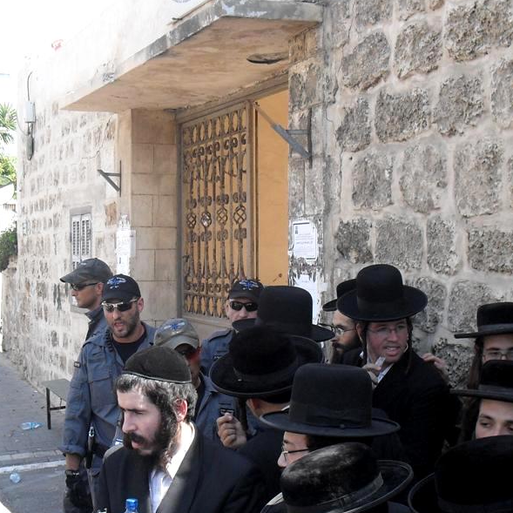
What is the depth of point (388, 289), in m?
3.83
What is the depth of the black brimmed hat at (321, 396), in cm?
244.3
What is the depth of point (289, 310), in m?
3.04
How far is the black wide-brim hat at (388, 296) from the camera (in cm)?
390.0
